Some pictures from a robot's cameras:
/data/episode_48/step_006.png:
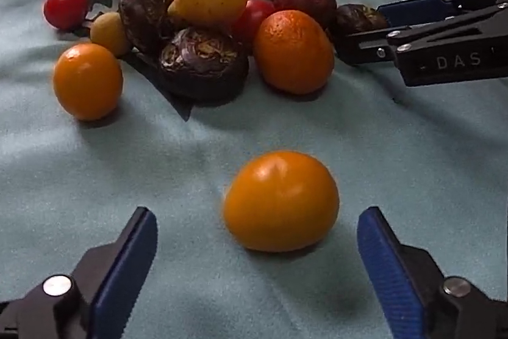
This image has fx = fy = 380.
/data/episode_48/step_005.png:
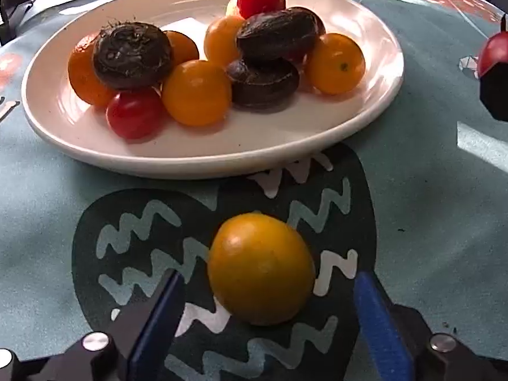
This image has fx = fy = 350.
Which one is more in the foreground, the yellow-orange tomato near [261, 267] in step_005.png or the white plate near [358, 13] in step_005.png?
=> The yellow-orange tomato
